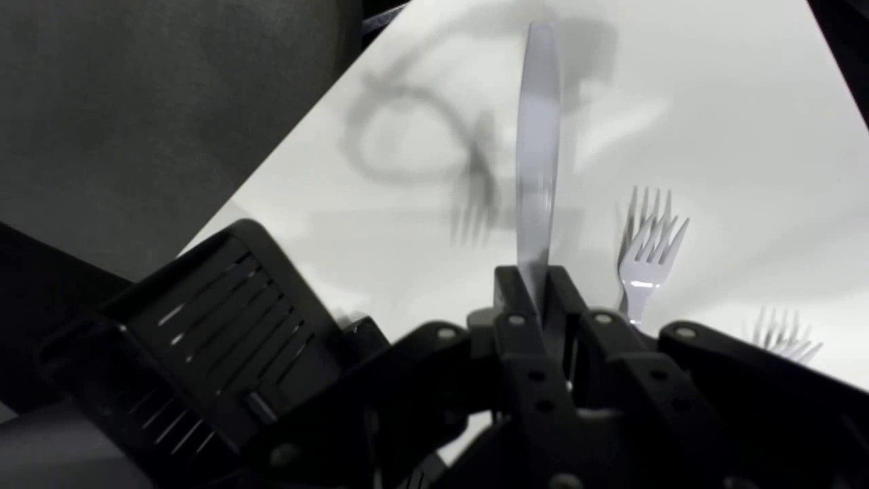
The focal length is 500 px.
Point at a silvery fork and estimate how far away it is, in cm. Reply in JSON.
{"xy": [650, 250], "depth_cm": 26.0}
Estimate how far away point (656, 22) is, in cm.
22.1
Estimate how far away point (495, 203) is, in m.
0.27
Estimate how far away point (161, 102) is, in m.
0.57
